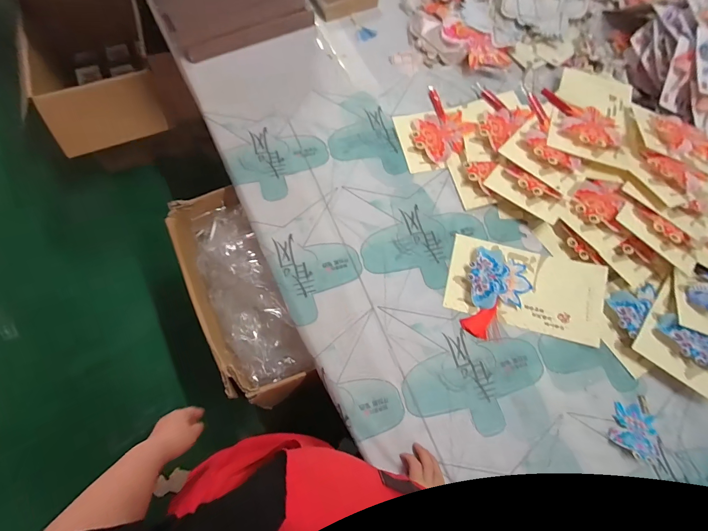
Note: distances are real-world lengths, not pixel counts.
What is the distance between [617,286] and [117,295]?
1689 millimetres

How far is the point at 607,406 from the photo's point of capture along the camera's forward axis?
2.234 ft

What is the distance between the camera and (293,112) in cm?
88.7

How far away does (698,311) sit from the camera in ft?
2.232

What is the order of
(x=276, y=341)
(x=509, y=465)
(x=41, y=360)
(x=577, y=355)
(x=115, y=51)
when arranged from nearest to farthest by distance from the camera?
1. (x=509, y=465)
2. (x=577, y=355)
3. (x=276, y=341)
4. (x=41, y=360)
5. (x=115, y=51)

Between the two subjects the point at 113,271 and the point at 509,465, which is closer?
the point at 509,465

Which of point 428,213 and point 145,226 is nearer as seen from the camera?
point 428,213

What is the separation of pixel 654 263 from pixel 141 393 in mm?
1661

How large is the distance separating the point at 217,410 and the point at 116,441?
0.366 meters

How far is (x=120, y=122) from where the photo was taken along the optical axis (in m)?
1.196

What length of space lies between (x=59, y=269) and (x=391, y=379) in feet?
4.725

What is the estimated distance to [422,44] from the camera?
987 millimetres

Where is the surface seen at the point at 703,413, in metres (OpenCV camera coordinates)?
(0.672, 0.284, 0.671)

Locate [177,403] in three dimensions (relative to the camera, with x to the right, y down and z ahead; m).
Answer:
(-0.667, 0.521, 1.316)

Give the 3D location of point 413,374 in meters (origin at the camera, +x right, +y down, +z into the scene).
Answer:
(0.117, 0.214, 0.686)

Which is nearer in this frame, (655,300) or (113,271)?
(655,300)

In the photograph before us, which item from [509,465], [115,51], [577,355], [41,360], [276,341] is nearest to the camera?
[509,465]

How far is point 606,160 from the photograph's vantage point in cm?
77.6

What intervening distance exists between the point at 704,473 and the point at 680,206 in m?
0.511

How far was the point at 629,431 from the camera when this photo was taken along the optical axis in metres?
0.656

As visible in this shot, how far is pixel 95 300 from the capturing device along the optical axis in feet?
4.628

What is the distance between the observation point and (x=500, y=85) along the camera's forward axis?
0.923 metres

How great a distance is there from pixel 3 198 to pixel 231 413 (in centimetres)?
119.0
